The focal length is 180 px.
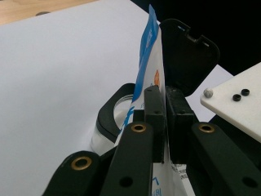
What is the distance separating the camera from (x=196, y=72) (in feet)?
0.610

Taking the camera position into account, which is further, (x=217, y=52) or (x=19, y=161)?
(x=19, y=161)

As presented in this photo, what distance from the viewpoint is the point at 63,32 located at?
0.357 m

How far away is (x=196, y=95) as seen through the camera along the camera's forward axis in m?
0.354

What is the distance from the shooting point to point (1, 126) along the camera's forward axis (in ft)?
0.743

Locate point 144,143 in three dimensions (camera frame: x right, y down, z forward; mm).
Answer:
(5, 17, 65)

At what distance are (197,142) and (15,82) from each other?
281 mm

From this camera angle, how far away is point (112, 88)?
308 mm

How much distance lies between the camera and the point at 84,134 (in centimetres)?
24.7

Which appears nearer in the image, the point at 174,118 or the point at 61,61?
the point at 174,118

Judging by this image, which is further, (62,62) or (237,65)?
(237,65)

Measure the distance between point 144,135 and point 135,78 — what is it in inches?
10.81

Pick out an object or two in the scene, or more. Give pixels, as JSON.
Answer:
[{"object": "clear jar", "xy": [107, 131]}]

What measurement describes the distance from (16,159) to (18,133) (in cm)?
3.2

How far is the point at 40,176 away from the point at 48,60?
18.5cm

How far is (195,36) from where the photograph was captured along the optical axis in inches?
6.89

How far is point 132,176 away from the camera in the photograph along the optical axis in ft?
0.167

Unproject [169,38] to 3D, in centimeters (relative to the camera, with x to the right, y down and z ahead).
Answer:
(4.2, -6.2, 18.3)
